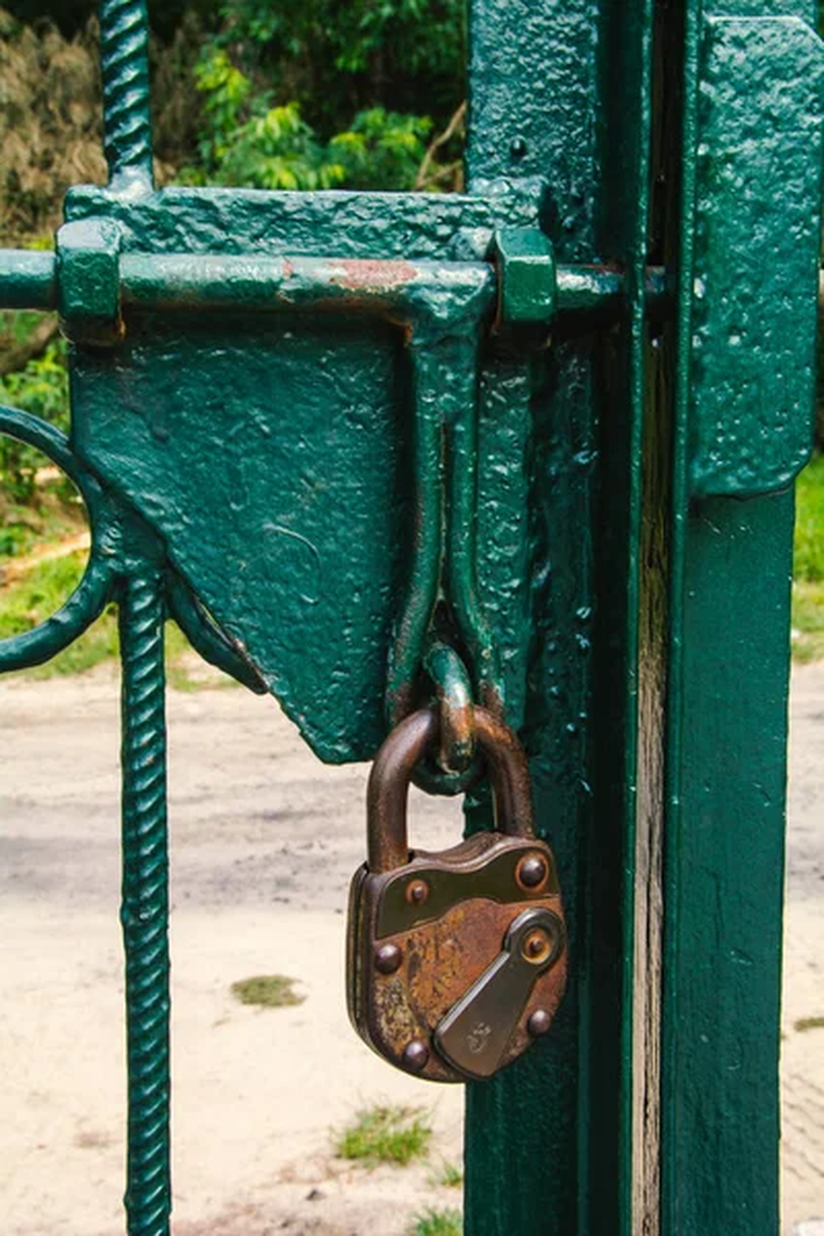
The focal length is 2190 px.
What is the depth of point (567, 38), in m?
0.638
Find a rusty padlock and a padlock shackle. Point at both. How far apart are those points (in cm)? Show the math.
Rusty padlock: pixel (456, 923), depth ≈ 60.5 cm
Padlock shackle: pixel (400, 779), depth ≈ 60.7 cm
Gap in the image plane ≈ 4.3 cm
Depth gap = 60.7 − 60.5 = 0.2 cm
Total distance = √(gap in the image plane² + depth gap²) = √(4.3² + 0.2²) = 4.3 cm
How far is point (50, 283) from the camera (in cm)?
58.6
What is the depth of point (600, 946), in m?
0.667
